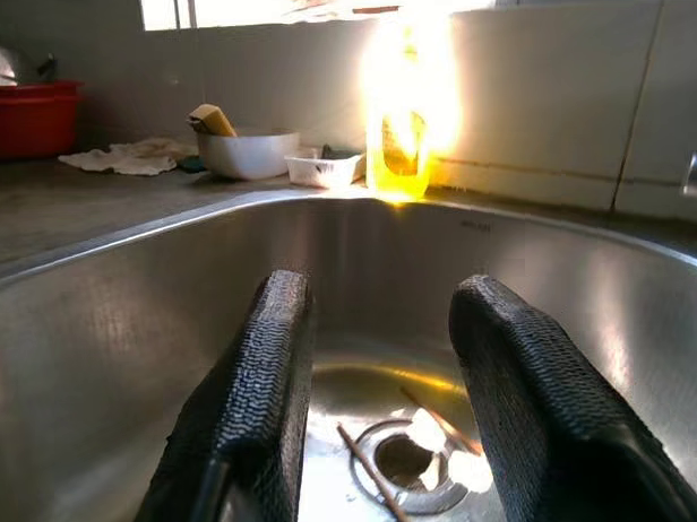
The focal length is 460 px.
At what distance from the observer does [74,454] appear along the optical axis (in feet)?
1.088

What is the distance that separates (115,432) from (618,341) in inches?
16.05

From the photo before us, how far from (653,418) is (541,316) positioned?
34.8cm

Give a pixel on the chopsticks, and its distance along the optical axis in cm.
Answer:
(368,470), 41.2 cm

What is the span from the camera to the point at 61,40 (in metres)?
0.831

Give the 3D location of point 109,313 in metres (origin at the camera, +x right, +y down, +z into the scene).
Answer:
(-0.180, 0.040, 0.344)

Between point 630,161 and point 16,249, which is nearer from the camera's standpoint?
point 16,249

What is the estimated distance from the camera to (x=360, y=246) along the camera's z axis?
503 mm

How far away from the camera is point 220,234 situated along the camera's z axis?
42.8 centimetres

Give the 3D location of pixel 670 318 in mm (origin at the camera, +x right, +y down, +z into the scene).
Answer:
(234, 42, 337)

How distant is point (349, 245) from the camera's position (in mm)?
502

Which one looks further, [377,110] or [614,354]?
[377,110]

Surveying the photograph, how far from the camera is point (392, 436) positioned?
448 millimetres

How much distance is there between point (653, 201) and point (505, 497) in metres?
0.434

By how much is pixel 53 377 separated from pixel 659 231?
0.482 meters

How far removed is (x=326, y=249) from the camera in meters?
0.499

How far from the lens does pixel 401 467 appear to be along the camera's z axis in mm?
418

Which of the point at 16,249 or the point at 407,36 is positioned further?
the point at 407,36
